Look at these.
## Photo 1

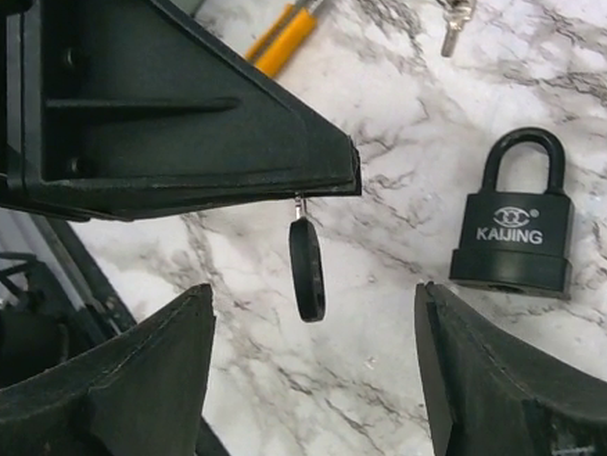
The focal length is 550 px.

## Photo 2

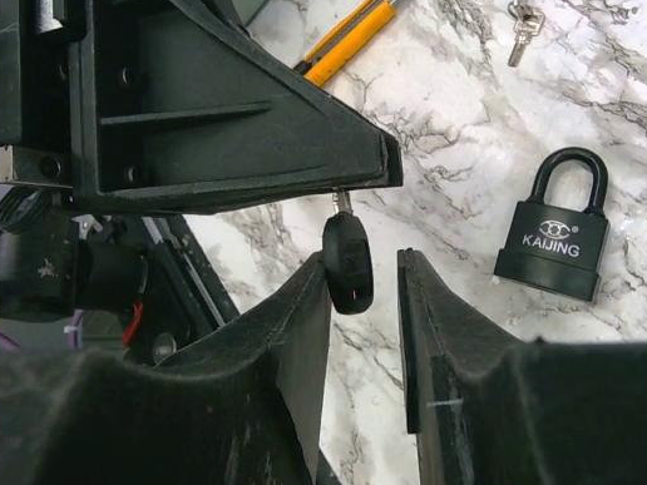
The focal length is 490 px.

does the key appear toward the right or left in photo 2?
right
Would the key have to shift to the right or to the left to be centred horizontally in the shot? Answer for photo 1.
left
